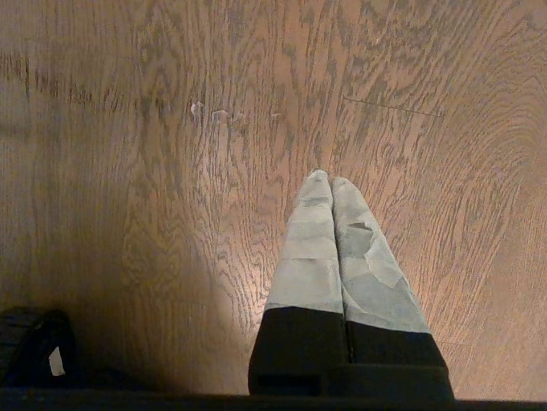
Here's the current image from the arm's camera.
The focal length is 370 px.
the dark wheel at x=12, y=348 distance to camera:
18.3 inches
the point at x=374, y=146 depth value:
19.1 inches
deeper of the point at x=385, y=218 and the point at x=330, y=20:
The point at x=385, y=218
the point at x=199, y=333 camera range:
22.8 inches
the dark wheel at x=12, y=348 → the point at x=330, y=20 length:
21.9 inches
